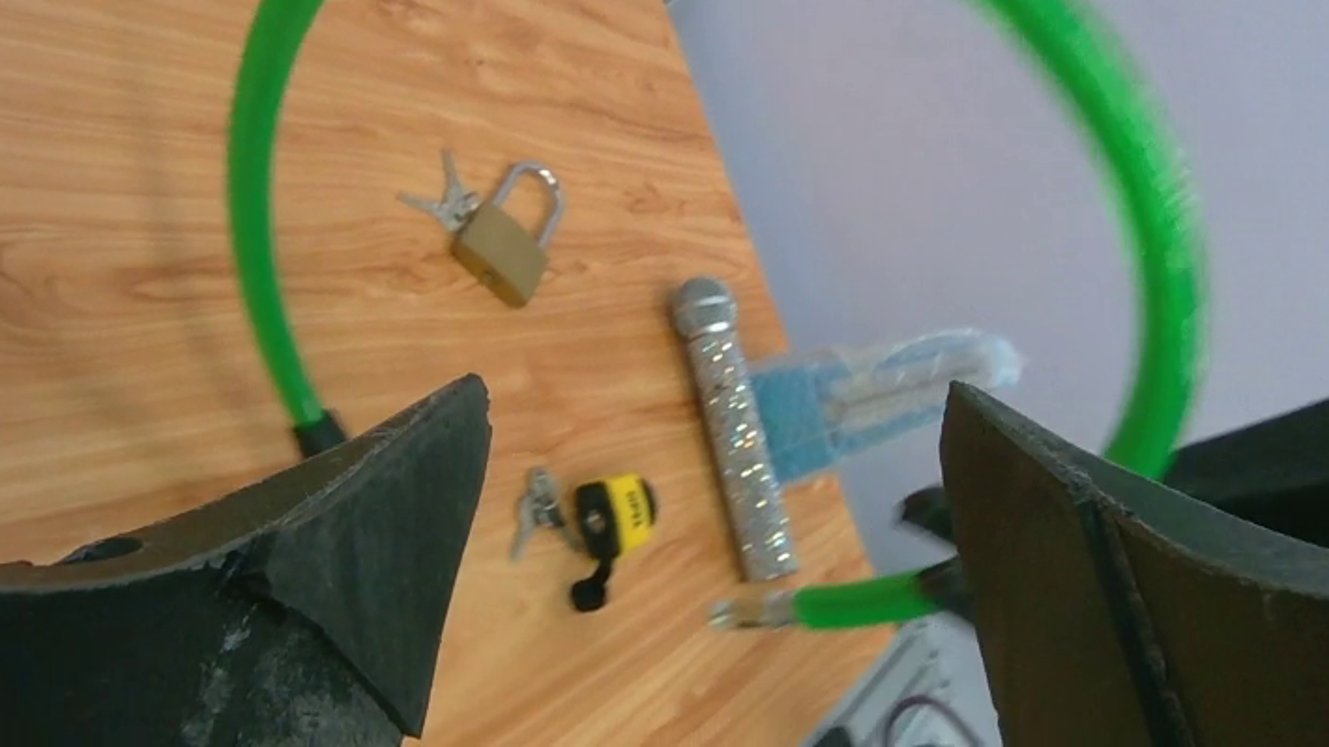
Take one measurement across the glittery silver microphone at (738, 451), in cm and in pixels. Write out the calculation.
Physical size ≈ 22.9 cm
Edge pixels: (696, 277), (770, 579)
Size in the image = √((770 − 696)² + (579 − 277)²) = 311 px
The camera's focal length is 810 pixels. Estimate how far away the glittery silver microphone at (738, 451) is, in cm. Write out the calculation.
Distance = focal length × physical size ÷ size in the image = 810 × 22.9 ÷ 311 = 59.6 cm
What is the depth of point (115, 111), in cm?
35.4
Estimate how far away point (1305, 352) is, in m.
0.626
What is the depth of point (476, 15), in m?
0.587
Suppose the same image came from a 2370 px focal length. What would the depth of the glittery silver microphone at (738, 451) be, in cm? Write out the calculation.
Distance = focal length × physical size ÷ size in the image = 2370 × 22.9 ÷ 311 = 174.5 cm
